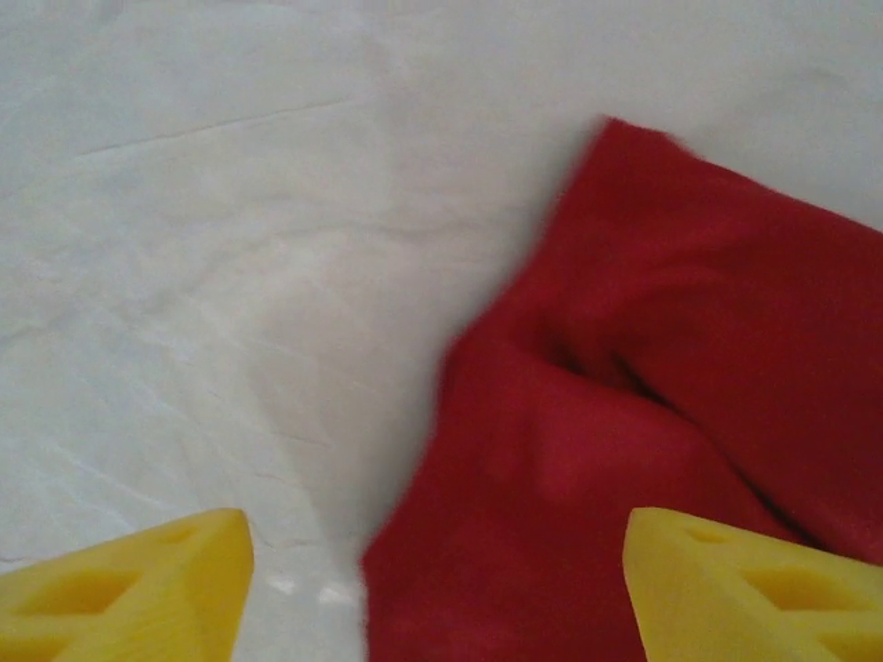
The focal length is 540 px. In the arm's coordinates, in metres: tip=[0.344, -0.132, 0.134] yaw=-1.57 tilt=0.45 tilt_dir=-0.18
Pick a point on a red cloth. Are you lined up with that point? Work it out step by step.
Red cloth: at (679, 357)
Going straight down, the gripper lands at: (409, 421)
Offset right in the image ≈ 0.090 m
Offset up in the image ≈ 0.025 m
Image right, in the arm's axes = (cos(yaw), sin(yaw)) = (cos(-1.57), sin(-1.57)) = (0.001, -1.000)
Image up, in the arm's axes = (-sin(yaw), cos(yaw)) = (1.000, 0.001)
Move = offset right × image right + offset up × image up = 0.090 × (0.001, -1.000) + 0.025 × (1.000, 0.001) = (0.025, -0.090) m
Target = tip + move = (0.344, -0.132) + (0.025, -0.090) = (0.369, -0.222) m
Length of the move = √(0.025² + (-0.090)²) = 0.093 m
Lined up (within 0.02 m)? 0.093 ≥ 0.02, so no
